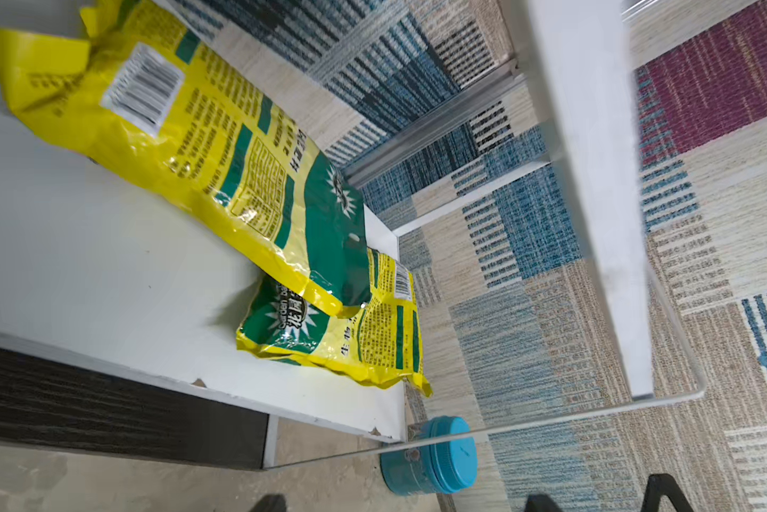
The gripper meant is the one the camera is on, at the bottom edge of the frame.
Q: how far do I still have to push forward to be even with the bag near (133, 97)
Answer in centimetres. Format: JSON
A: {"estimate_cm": 9.3}
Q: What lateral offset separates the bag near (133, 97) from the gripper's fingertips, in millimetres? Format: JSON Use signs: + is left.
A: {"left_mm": 105}
